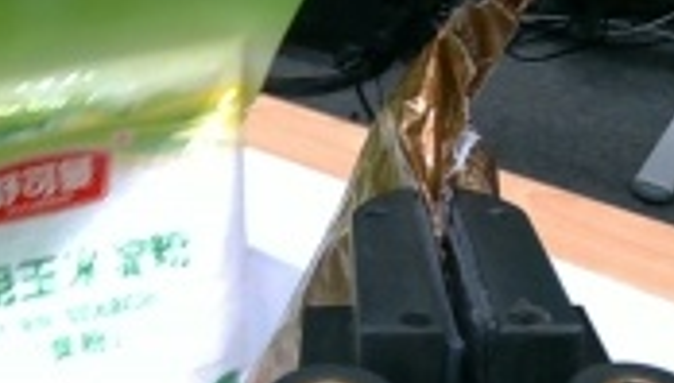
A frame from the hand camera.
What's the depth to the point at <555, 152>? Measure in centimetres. About 154.1 centimetres.
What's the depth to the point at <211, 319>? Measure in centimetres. About 25.1 centimetres.
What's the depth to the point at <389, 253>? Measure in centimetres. About 9.1 centimetres.
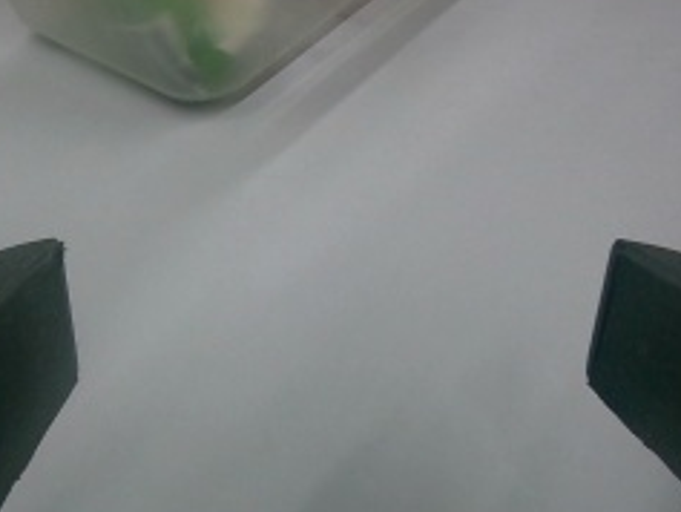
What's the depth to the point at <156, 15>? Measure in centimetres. About 19.5 centimetres.
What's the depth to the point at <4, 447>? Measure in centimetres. About 7.3 centimetres.
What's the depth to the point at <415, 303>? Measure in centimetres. About 16.7 centimetres.
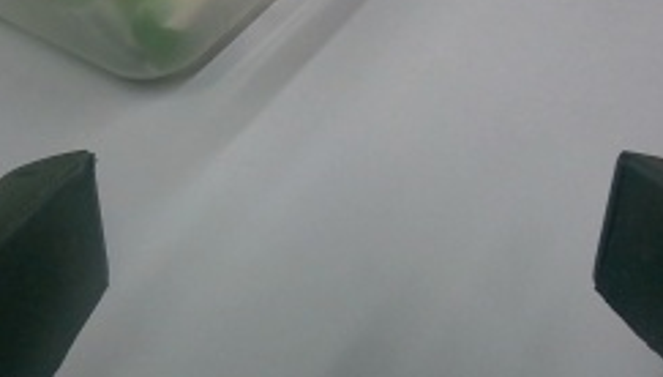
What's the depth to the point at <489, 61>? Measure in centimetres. About 19.8 centimetres.
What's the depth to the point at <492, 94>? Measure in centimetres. About 18.9 centimetres.
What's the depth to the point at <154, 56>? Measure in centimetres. About 19.0 centimetres.
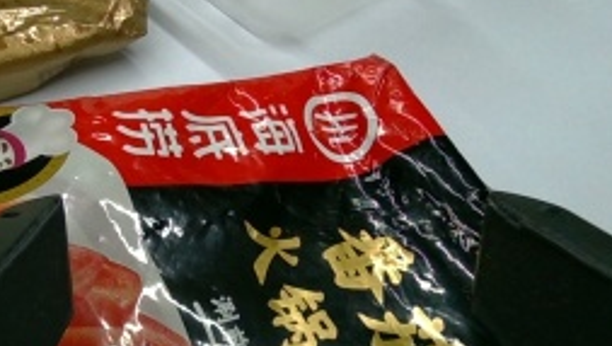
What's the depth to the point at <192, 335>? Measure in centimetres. About 12.1 centimetres.
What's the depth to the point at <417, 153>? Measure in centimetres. About 17.2 centimetres.
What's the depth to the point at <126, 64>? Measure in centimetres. About 21.2 centimetres.
